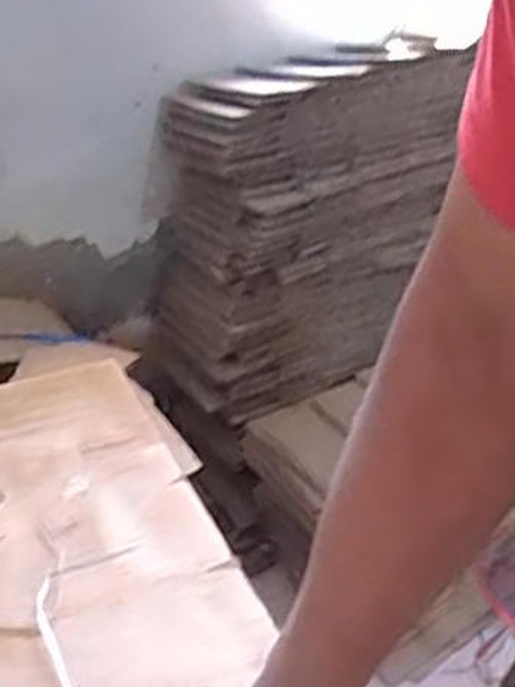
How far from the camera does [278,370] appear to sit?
1.303 m

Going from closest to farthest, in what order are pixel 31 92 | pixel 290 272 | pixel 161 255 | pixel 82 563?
pixel 82 563 → pixel 31 92 → pixel 290 272 → pixel 161 255

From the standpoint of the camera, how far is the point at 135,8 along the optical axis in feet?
3.610

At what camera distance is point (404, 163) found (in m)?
1.213

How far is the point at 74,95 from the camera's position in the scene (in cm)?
111.2

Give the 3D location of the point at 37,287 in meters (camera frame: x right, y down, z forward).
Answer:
(-0.307, -0.079, 1.241)

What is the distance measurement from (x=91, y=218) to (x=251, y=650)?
68.0 cm

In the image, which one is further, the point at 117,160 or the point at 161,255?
the point at 161,255

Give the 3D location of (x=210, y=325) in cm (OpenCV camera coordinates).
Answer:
(-6.7, -2.6, 124.9)

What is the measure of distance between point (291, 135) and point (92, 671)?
2.187 feet

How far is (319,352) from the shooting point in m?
1.319

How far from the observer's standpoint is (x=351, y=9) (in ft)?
4.199

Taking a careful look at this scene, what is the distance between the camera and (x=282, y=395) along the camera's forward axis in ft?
4.313

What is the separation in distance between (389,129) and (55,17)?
0.447m

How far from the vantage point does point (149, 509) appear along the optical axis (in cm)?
86.5

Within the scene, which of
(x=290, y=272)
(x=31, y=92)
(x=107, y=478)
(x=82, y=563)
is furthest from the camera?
(x=290, y=272)

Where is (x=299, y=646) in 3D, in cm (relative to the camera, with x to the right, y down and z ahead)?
(1.8, 13.7, 42.4)

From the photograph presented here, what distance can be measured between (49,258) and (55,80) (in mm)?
258

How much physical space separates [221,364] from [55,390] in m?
0.326

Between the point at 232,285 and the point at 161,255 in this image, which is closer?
the point at 232,285

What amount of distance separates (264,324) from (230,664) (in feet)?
1.980

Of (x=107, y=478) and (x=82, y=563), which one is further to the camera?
(x=107, y=478)

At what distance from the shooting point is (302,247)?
46.79 inches
